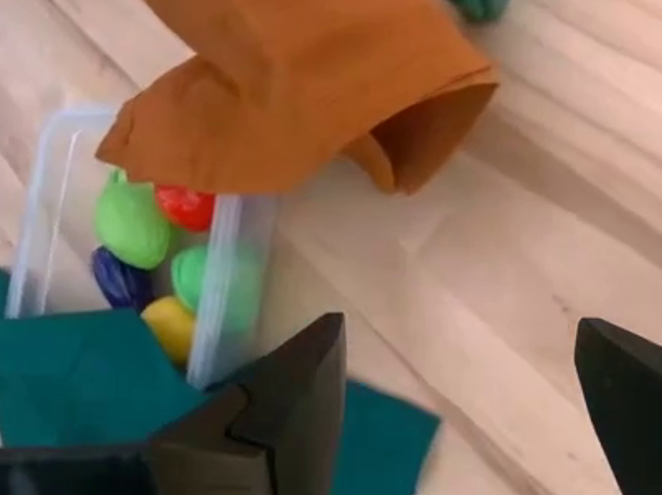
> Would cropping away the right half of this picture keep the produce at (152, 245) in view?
Yes
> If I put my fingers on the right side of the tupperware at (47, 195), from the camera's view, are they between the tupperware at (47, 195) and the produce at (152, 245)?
Yes
